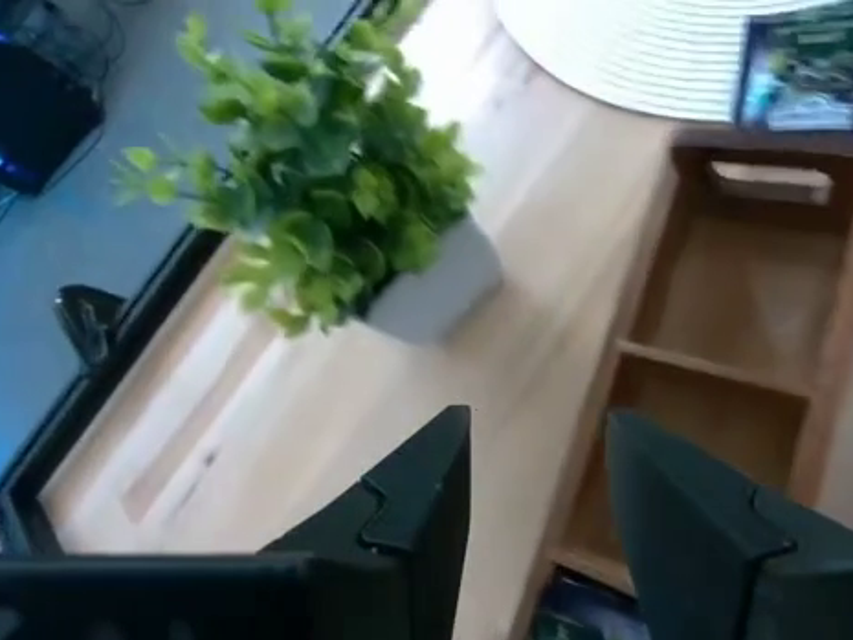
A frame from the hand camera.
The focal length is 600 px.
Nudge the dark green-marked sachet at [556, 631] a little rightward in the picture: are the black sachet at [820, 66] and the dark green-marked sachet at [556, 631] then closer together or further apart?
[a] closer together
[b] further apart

[a] closer together

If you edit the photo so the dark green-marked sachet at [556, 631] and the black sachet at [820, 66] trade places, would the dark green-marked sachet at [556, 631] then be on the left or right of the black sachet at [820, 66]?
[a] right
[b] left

[a] right

